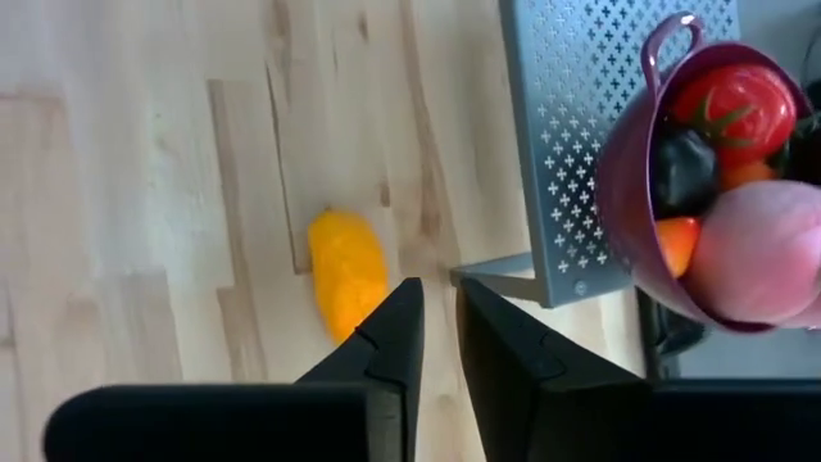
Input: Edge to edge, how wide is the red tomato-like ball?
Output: 5.2 cm
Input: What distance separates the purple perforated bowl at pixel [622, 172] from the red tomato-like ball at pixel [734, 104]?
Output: 6.9 cm
